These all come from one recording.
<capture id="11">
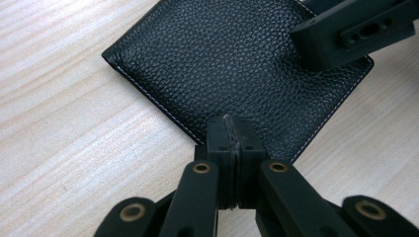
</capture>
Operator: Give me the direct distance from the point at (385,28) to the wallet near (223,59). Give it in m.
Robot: Just about 0.073 m.
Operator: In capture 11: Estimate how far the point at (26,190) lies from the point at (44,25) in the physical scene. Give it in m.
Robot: Roughly 0.095 m.
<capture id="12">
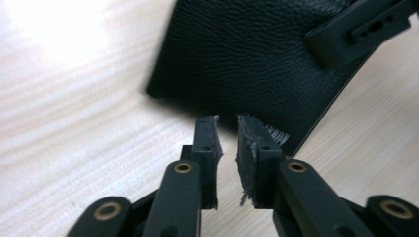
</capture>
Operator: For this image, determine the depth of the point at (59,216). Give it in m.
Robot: I'd estimate 0.123 m.
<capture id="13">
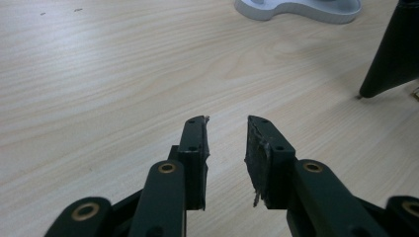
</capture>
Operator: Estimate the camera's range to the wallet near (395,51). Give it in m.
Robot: The camera is 0.196 m from the wallet near (395,51).
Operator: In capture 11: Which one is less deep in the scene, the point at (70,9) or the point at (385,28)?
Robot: The point at (385,28) is closer to the camera.
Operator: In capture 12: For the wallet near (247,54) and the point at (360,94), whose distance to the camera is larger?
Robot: Looks like the point at (360,94).
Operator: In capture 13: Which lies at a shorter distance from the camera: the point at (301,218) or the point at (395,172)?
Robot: The point at (301,218) is in front.
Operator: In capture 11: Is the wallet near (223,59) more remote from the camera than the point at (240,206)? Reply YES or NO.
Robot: YES
